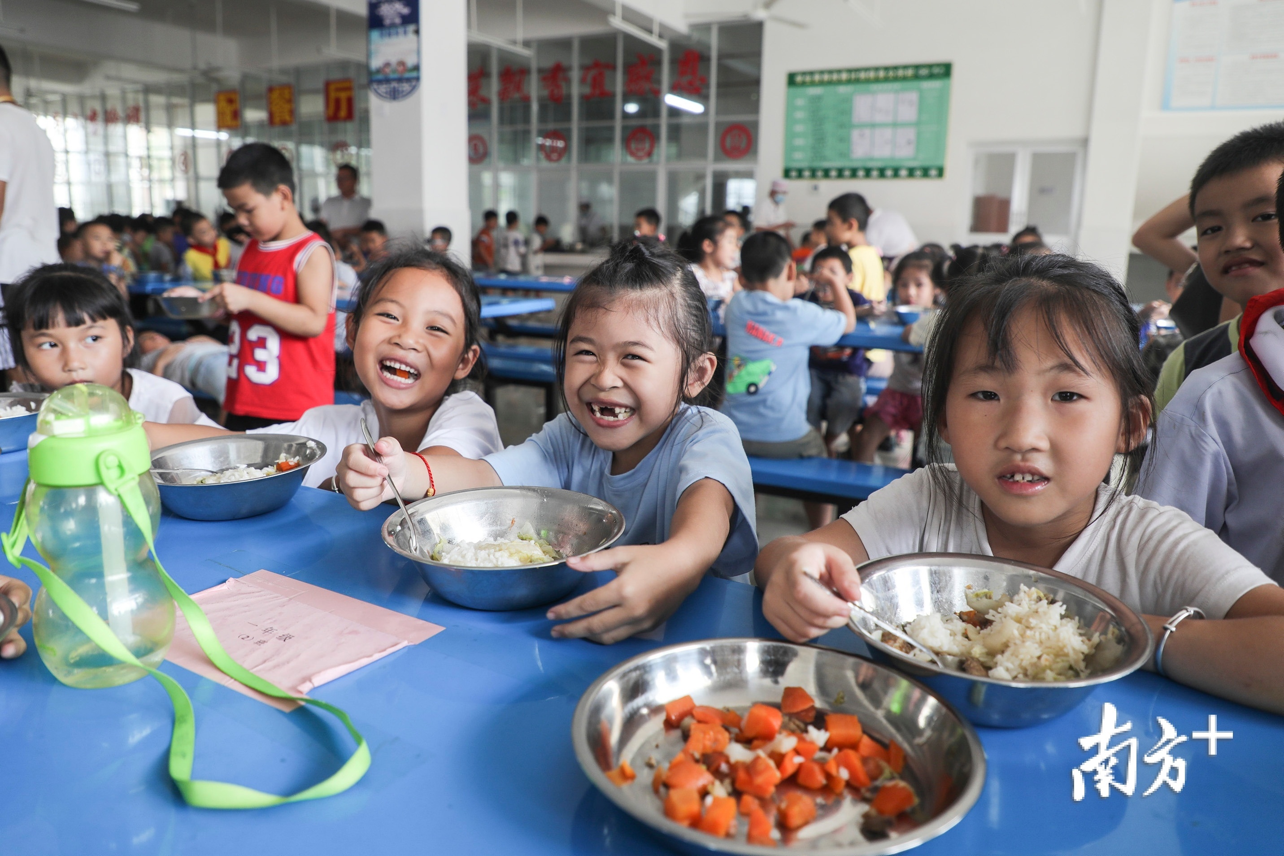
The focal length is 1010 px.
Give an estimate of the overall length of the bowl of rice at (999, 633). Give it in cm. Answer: 18.2 centimeters
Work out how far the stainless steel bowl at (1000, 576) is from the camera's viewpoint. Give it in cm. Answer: 69.3 centimeters
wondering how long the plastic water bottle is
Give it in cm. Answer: 17.6 centimeters
